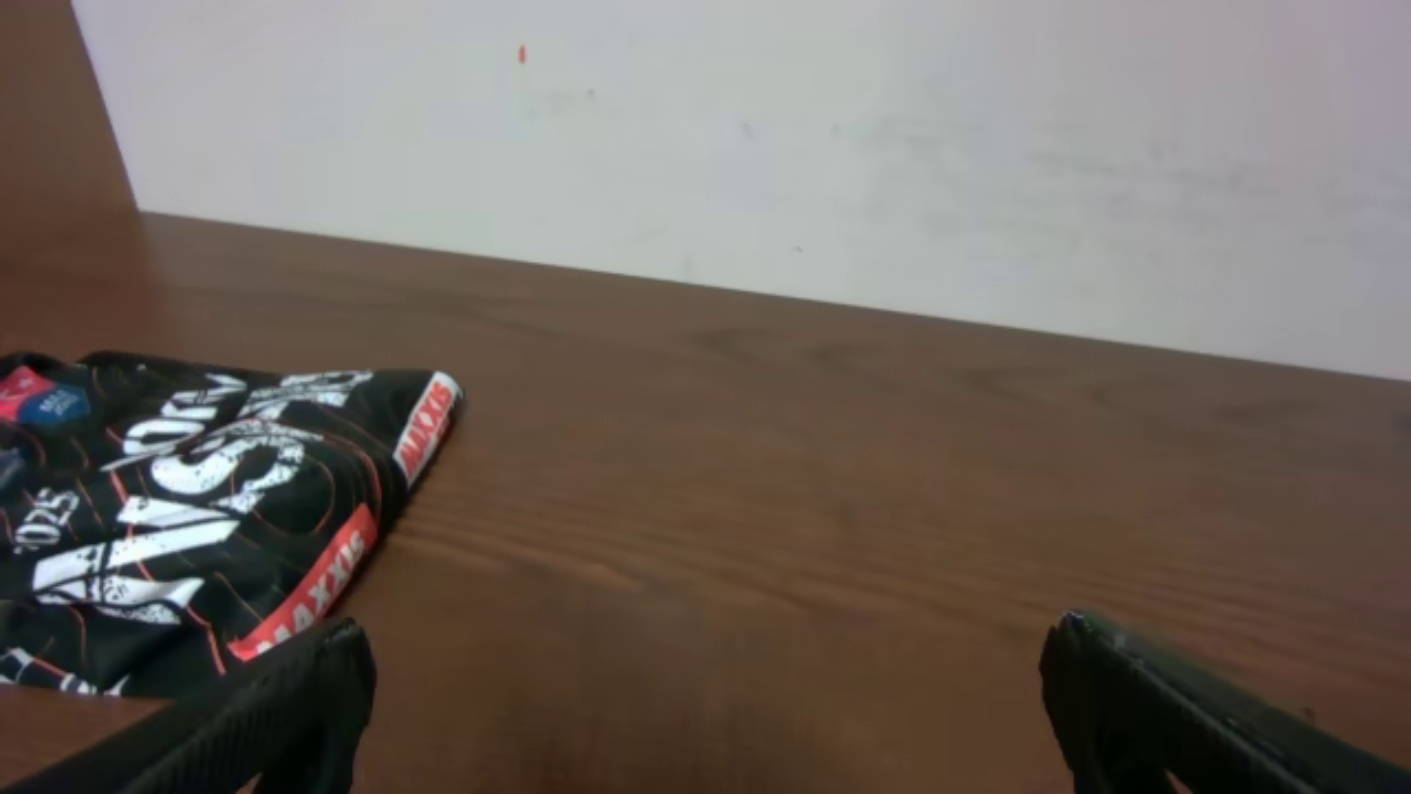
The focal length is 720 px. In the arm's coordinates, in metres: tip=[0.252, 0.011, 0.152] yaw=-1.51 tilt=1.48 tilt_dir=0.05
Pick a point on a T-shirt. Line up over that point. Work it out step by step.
T-shirt: pixel (208, 484)
Where the gripper would land: below the picture
Offset right in the picture ≈ -0.183 m
Offset up in the picture ≈ 0.155 m
Picture right, in the arm's axes = (cos(yaw), sin(yaw)) = (cos(-1.51), sin(-1.51)) = (0.061, -0.998)
Picture up, in the arm's axes = (-sin(yaw), cos(yaw)) = (0.998, 0.061)
Move = offset right × picture right + offset up × picture up = -0.183 × (0.061, -0.998) + 0.155 × (0.998, 0.061) = (0.144, 0.192) m
Goal = tip + move = (0.252, 0.011) + (0.144, 0.192) = (0.396, 0.203) m
Distance to move = √(0.144² + 0.192²) = 0.240 m
Lined up to begin with (within 0.02 m)? 0.240 ≥ 0.02, so no
